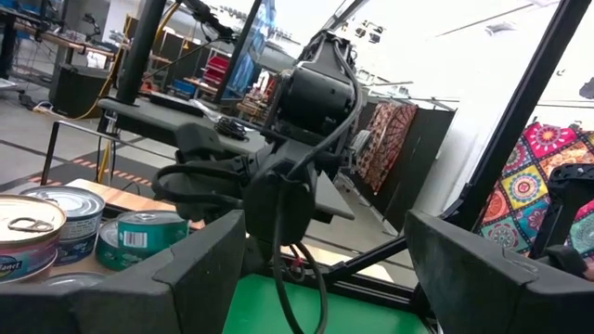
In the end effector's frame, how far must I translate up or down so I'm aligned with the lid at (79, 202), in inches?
down: 4.3 inches
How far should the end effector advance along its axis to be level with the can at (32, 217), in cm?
15.2 centimeters
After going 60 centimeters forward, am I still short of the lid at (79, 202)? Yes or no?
no
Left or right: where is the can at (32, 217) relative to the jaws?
left
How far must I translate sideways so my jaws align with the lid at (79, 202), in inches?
left: 11.2 inches
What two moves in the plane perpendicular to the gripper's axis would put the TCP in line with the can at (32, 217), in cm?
left: 26.4 centimeters; down: 8.3 centimeters
